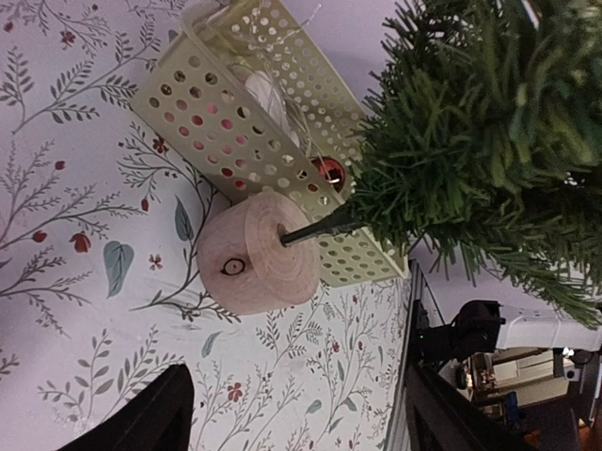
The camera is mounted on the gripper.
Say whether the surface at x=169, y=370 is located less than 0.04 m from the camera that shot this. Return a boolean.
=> false
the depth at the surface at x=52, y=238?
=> 0.133 m
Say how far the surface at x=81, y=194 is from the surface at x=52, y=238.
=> 0.032 m
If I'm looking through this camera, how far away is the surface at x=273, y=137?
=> 0.204 m
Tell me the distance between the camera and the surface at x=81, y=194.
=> 0.155 m
